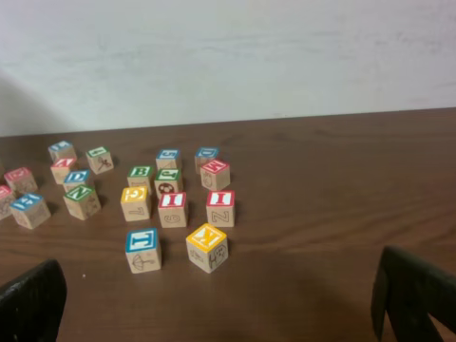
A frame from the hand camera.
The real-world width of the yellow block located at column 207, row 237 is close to 1 in.
